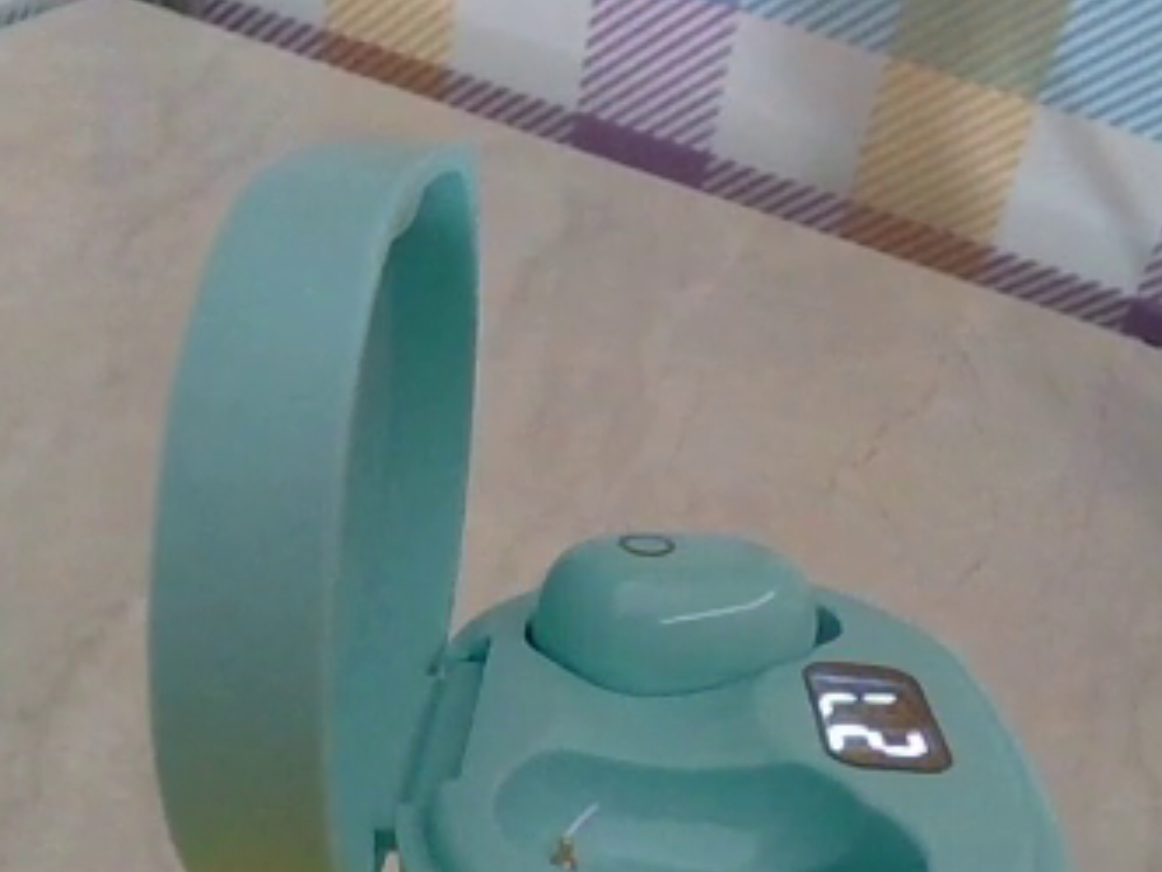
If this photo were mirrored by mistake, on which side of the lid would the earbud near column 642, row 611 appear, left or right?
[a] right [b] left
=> b
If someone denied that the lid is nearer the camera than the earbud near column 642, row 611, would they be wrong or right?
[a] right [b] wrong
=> b
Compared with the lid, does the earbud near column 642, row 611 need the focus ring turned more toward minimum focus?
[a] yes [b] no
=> b
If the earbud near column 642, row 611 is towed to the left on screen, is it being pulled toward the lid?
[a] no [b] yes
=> b
